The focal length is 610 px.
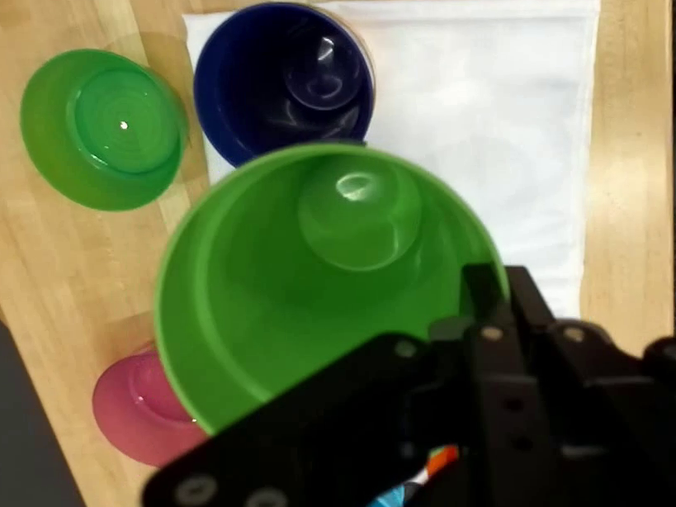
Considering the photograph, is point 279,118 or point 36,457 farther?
point 36,457

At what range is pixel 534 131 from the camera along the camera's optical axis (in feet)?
1.52

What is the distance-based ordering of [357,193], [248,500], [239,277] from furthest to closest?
[357,193]
[239,277]
[248,500]

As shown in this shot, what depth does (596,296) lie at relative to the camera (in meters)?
0.51

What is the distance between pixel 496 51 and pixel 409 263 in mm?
259

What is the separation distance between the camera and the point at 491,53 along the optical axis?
44.4 centimetres

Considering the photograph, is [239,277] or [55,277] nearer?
[239,277]

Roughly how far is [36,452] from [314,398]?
64.97 inches

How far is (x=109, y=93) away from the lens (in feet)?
1.62

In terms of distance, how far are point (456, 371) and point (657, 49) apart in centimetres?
41.7

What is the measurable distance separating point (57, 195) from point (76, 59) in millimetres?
131

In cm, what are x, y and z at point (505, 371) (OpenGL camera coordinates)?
(3.1, -2.2, -10.9)

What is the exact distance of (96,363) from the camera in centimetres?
59.4

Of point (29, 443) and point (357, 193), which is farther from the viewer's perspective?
point (29, 443)

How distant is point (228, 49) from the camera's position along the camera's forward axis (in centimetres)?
31.9

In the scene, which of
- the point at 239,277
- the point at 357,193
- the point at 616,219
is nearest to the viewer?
the point at 239,277

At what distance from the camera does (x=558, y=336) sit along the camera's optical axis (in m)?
0.12

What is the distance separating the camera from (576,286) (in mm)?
506

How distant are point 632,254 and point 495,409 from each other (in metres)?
0.46

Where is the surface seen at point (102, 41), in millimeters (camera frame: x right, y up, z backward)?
(-183, 166, -490)

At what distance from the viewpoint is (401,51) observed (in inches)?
17.80

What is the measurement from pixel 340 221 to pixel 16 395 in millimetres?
1495

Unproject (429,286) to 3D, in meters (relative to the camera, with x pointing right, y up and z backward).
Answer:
(0.036, -0.013, -0.236)
